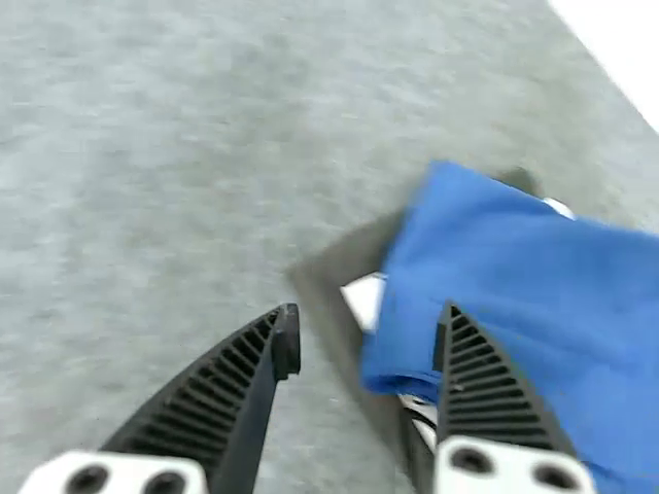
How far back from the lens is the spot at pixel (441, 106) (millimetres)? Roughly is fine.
That's 338 millimetres.
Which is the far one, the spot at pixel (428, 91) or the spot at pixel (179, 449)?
The spot at pixel (428, 91), it's more distant.
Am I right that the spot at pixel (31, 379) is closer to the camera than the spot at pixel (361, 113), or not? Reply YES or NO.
YES.
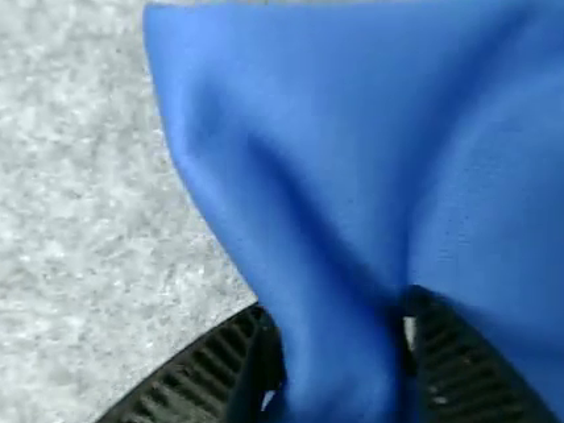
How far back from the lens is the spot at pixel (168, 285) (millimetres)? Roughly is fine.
That's 119 millimetres.
